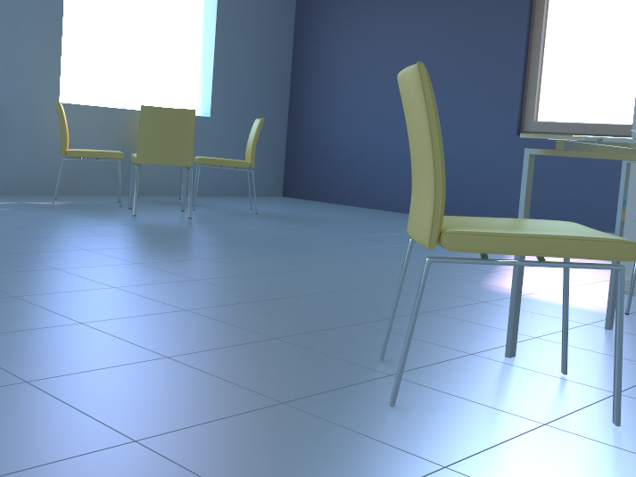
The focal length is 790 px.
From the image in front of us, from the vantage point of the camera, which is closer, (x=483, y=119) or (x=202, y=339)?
(x=202, y=339)

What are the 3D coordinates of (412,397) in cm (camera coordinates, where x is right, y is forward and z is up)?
(20, 171, -34)

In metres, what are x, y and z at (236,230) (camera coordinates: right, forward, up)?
(-0.47, 4.59, 0.05)

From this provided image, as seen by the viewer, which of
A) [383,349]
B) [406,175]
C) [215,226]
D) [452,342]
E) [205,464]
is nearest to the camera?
[205,464]

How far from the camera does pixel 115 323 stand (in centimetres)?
216

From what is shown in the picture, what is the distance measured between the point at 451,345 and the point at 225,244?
1.94 meters

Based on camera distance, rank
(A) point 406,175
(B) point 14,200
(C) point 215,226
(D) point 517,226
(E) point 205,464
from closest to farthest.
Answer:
(E) point 205,464
(D) point 517,226
(C) point 215,226
(B) point 14,200
(A) point 406,175

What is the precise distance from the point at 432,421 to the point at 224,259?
2.01 m

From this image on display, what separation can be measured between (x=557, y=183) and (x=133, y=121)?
11.1 feet

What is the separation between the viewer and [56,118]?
19.5ft

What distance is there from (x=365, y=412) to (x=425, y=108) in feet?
2.02

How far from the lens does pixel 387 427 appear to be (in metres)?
1.51

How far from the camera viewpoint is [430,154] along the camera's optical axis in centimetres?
158

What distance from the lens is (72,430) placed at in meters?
1.37

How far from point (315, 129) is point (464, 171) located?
1694mm

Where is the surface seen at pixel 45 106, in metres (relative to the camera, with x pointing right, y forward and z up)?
(-2.05, 5.85, 0.99)

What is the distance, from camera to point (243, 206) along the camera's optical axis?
20.7 ft

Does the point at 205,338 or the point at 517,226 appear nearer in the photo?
the point at 517,226

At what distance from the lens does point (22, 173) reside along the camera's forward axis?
5.79 meters

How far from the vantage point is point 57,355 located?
181cm

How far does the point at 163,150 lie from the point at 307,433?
378cm

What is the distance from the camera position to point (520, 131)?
6.11m
